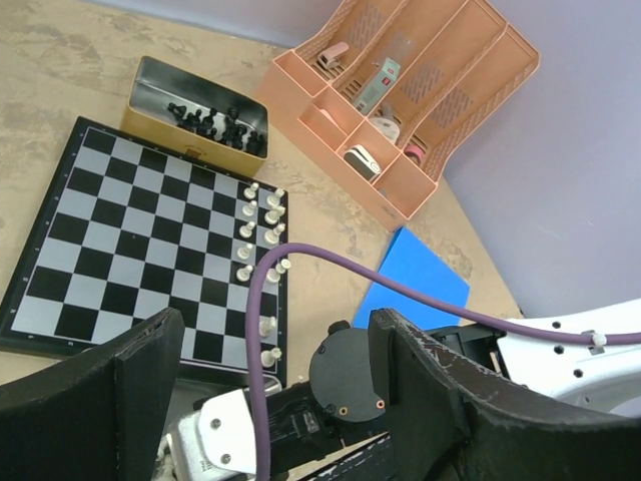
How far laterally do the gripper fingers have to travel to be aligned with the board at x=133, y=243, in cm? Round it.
left by 17 centimeters
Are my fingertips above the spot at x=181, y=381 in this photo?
yes
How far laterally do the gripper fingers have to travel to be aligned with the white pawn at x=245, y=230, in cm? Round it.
left by 6 centimeters
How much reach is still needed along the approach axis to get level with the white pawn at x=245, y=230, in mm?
297 millimeters
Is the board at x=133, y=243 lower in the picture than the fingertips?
no
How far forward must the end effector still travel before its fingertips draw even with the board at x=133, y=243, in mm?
231 millimeters
